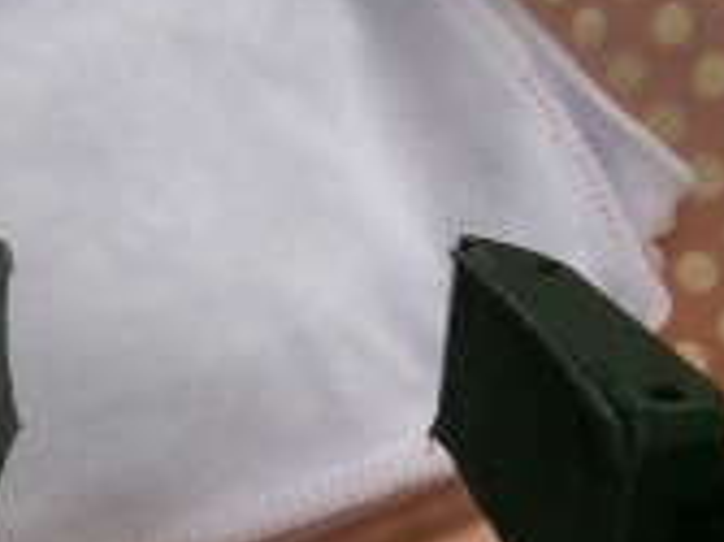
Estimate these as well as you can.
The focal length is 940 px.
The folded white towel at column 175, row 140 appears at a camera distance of 0.20 meters.
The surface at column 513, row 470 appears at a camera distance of 0.09 meters.
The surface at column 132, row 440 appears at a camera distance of 0.16 meters.
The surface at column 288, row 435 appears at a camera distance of 0.17 meters.
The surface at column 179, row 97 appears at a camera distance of 0.21 meters.
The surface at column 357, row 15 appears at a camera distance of 0.24 meters.
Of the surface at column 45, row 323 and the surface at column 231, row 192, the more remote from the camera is the surface at column 231, row 192.
